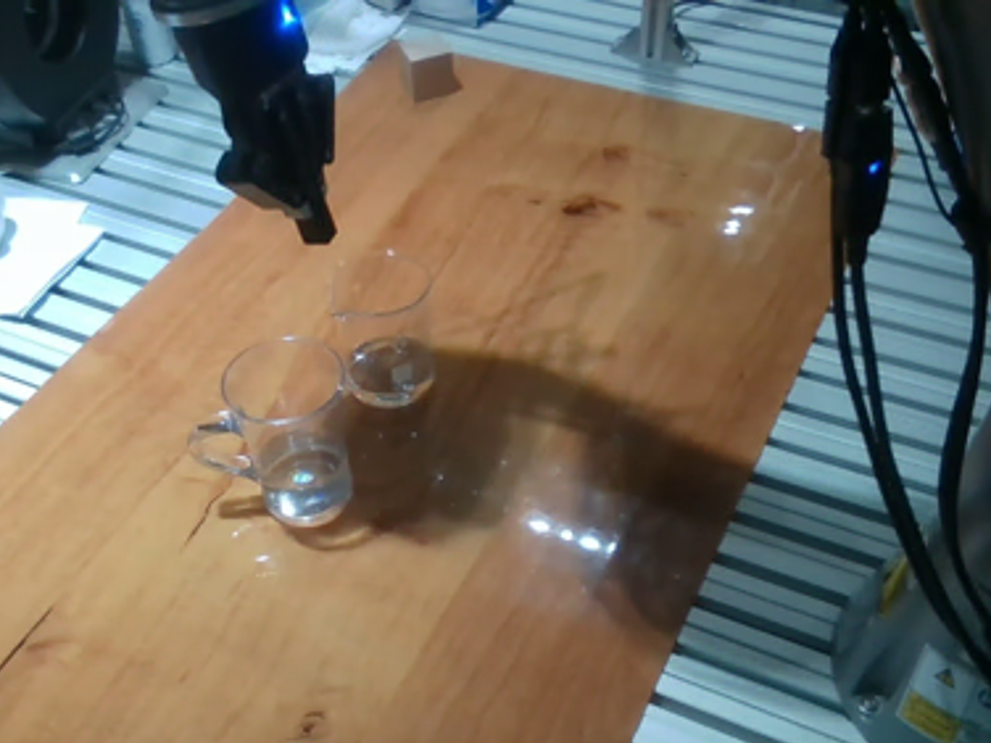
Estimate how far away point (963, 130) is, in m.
0.51
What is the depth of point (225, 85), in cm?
73.0
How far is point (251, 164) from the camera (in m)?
0.75
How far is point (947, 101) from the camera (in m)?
0.52
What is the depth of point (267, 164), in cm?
78.9
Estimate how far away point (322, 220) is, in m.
0.82
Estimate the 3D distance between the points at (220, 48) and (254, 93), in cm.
3.7
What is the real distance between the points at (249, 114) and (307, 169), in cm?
7.9
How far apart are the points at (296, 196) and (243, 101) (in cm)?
7.9
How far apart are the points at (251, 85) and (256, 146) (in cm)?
4.2
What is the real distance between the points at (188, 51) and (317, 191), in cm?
12.9
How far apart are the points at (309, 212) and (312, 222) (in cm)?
0.8
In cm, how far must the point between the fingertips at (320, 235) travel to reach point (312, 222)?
2.3
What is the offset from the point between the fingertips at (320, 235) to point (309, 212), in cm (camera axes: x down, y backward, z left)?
-1.1, 2.7, 0.4
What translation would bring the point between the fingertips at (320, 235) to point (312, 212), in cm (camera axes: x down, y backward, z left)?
-1.1, 2.8, 0.2
